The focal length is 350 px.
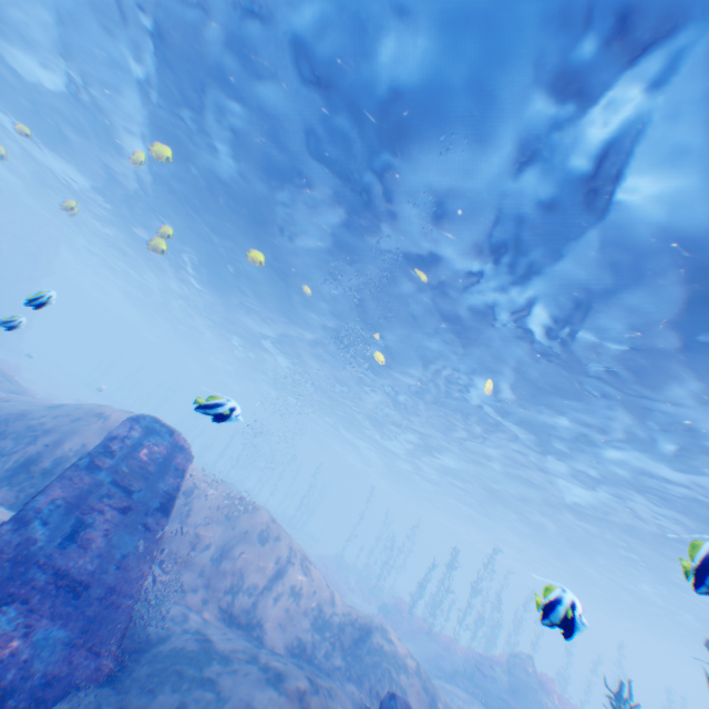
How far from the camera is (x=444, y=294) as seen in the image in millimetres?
13148

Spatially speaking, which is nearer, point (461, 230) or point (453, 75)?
point (453, 75)

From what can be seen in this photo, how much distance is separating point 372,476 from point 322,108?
65346 millimetres

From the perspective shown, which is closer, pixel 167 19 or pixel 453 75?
pixel 453 75

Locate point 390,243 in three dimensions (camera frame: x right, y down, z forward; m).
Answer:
(1.27, -3.92, 12.49)

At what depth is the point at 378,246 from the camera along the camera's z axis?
12984 millimetres

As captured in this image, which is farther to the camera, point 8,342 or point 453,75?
point 8,342

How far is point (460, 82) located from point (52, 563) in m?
11.5

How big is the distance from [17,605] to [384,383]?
20.3 metres

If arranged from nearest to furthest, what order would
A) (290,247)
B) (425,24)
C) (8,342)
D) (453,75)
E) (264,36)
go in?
(425,24), (453,75), (264,36), (290,247), (8,342)

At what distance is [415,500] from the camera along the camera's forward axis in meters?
61.6

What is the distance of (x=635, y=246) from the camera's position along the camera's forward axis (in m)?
8.18

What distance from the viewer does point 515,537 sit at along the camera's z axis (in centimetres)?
4212

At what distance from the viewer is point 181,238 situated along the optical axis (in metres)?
22.5

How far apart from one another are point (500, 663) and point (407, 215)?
947 inches

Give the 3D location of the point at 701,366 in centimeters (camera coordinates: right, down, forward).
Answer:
(959, 32, 979)

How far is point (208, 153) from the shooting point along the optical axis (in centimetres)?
1390

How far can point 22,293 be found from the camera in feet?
122

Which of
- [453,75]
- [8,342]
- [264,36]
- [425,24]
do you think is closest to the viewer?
[425,24]

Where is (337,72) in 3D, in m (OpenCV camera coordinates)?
(-0.42, -6.85, 8.62)

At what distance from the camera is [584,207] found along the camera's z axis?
8.09 meters

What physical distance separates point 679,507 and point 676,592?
56.6 feet

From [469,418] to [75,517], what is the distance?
1897 cm
